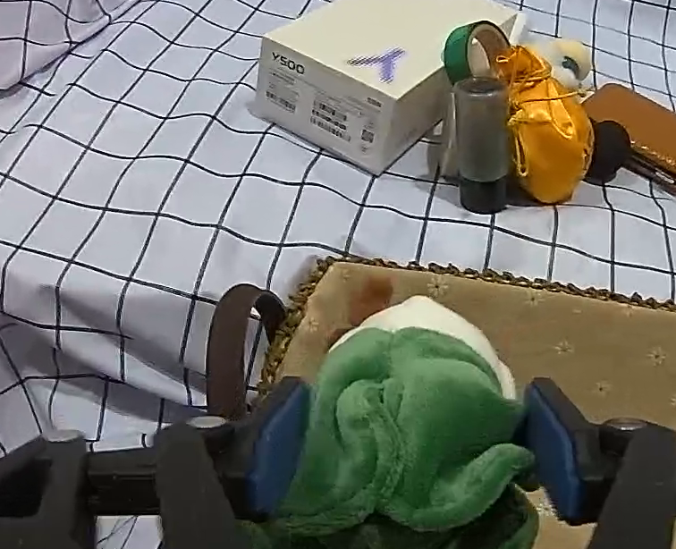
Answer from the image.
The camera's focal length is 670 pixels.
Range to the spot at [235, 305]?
Approximately 23.0cm
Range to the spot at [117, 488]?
Approximately 9.5cm
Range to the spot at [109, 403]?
Approximately 34.2cm
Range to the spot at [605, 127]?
Approximately 38.2cm
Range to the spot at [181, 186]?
Approximately 34.9cm
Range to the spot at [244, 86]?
Approximately 40.9cm
